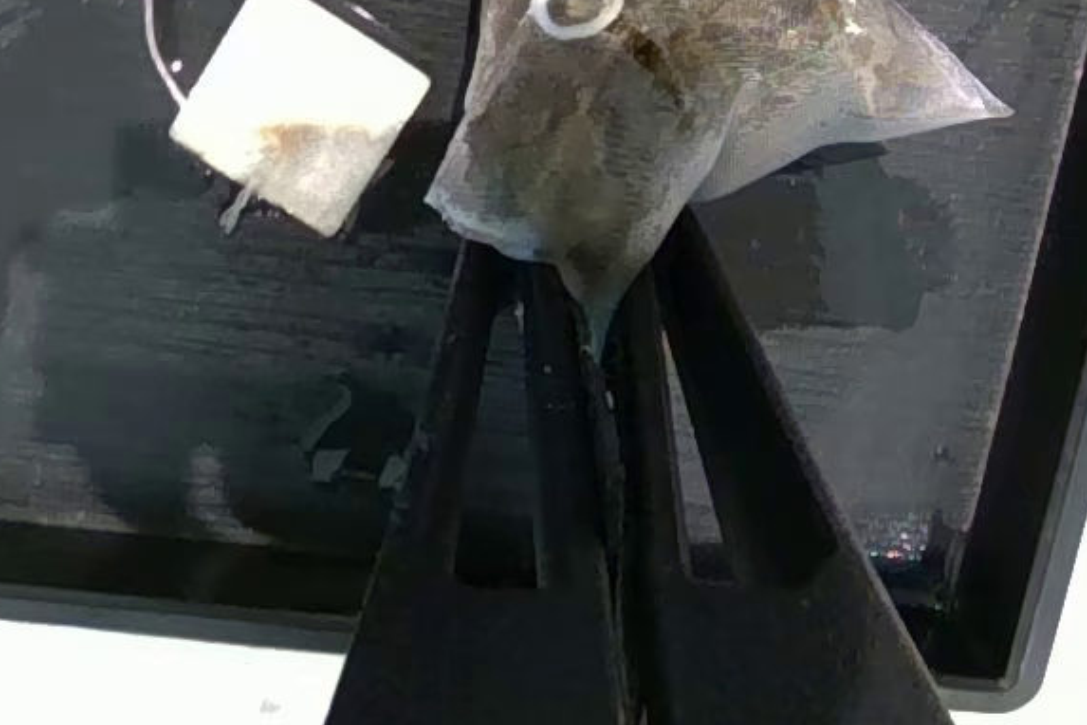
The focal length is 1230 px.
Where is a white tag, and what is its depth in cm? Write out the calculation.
Pixel: (308, 95)
Opposite edges: (213, 53), (382, 159)
Size in the image = sqrt((382 - 213)**2 + (159 - 53)**2) = 199 px
True size ~ 2.1 cm
Distance = focal length * true size / size in the image = 1230 * 2.1 / 199 = 13.0 cm
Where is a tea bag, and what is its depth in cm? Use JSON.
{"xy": [763, 57], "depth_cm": 10.2}
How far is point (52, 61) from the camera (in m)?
0.133
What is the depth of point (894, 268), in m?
0.142
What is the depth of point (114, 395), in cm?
14.4
